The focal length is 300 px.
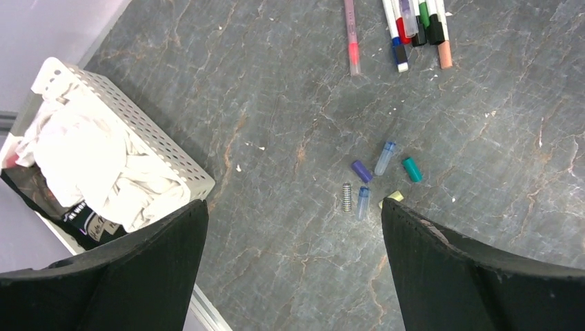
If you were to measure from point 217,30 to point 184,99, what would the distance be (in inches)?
4.45

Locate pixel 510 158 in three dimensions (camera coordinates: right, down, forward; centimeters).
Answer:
(24.8, -1.0, 34.3)

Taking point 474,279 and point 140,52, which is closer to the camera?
point 474,279

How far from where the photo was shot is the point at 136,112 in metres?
0.452

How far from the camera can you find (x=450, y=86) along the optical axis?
1.166 ft

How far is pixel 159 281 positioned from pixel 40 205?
0.469m

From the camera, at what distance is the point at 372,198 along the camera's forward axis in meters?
0.388

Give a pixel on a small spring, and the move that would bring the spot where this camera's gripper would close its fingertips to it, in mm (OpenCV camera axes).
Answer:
[346,196], offset (67, 21, 241)

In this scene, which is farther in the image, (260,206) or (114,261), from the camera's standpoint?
(260,206)

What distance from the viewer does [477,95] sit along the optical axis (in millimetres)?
348

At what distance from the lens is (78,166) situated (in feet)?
1.295

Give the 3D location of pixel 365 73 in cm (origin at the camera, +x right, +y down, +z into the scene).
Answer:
(8.8, -11.9, 38.0)

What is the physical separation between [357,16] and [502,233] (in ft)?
1.048

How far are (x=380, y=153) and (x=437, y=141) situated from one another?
6.9 centimetres

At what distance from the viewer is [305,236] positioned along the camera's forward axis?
16.38 inches

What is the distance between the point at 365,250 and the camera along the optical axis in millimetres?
395

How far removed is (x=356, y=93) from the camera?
38.5 centimetres

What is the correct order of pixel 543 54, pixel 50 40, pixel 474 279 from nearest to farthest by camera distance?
pixel 474 279 < pixel 543 54 < pixel 50 40
